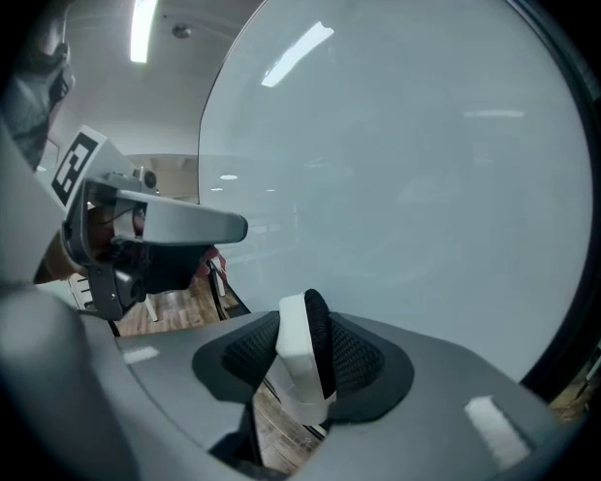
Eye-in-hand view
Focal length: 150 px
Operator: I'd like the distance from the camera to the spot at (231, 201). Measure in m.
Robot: About 0.317 meters.
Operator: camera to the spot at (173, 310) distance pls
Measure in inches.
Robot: About 51.1 inches from the camera.
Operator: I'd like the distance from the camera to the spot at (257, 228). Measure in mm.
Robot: The depth is 233 millimeters.
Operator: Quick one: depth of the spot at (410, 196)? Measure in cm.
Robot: It's about 7.3 centimeters away.
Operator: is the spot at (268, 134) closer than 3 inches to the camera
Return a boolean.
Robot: false
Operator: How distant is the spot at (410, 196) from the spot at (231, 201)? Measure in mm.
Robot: About 339 millimeters apart.
